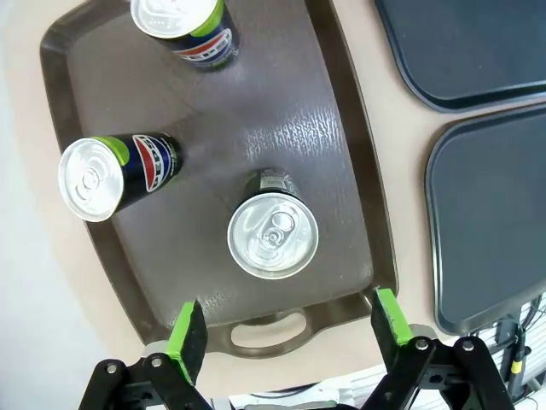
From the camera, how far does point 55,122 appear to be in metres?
0.24

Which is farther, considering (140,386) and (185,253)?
(185,253)

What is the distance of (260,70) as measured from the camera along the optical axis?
0.846ft

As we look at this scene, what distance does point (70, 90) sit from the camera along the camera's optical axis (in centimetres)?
25.8

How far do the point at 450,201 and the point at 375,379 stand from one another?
438 millimetres

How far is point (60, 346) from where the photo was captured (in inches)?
14.35

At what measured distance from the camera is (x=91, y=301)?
1.088 feet

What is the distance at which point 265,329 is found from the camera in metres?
0.33

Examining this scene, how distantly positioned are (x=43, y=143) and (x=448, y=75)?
1.445 ft

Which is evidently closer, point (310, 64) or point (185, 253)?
point (310, 64)

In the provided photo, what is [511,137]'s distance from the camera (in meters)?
0.27

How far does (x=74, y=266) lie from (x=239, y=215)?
0.27 metres

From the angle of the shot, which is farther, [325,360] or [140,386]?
[325,360]

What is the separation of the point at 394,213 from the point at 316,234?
0.15 metres

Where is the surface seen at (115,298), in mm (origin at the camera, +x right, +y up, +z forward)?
(-189, -107, 328)

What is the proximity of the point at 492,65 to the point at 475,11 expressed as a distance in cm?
6.3

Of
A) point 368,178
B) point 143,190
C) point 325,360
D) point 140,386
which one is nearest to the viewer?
point 140,386

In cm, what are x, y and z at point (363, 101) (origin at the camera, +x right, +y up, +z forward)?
(7.6, 9.1, 24.3)

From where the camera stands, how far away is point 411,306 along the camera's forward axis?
0.33m

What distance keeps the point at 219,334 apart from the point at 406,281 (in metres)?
0.22

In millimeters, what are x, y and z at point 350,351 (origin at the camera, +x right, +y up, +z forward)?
(95, -175, 345)

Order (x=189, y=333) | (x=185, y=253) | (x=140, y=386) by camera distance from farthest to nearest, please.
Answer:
(x=185, y=253) → (x=189, y=333) → (x=140, y=386)

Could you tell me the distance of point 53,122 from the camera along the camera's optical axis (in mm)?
245
